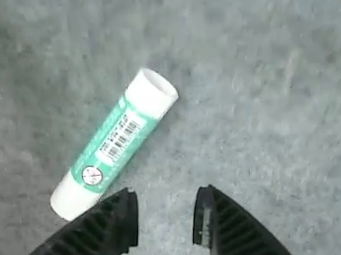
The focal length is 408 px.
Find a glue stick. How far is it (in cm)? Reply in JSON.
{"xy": [115, 142], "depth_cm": 17.9}
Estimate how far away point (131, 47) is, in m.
0.173
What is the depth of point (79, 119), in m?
0.191
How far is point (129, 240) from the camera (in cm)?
12.4
